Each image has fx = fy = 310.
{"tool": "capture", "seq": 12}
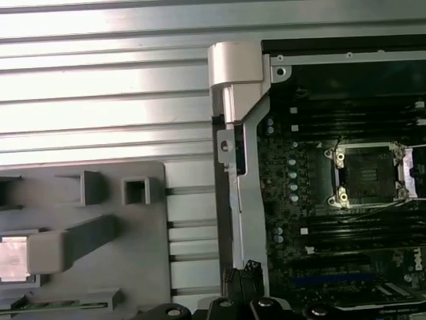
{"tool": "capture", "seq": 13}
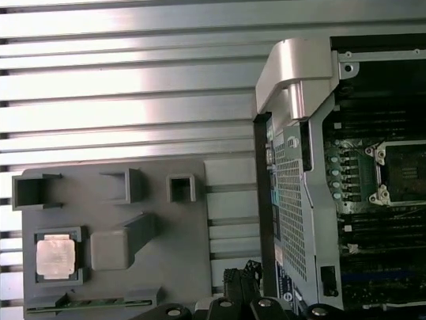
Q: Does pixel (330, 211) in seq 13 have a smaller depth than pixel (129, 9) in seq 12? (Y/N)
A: Y.
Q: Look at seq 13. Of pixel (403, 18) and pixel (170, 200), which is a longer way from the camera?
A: pixel (403, 18)
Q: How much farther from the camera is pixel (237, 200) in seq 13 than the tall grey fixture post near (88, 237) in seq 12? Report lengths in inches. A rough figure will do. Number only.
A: 3
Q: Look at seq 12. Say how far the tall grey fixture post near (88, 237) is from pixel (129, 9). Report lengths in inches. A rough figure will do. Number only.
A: 11
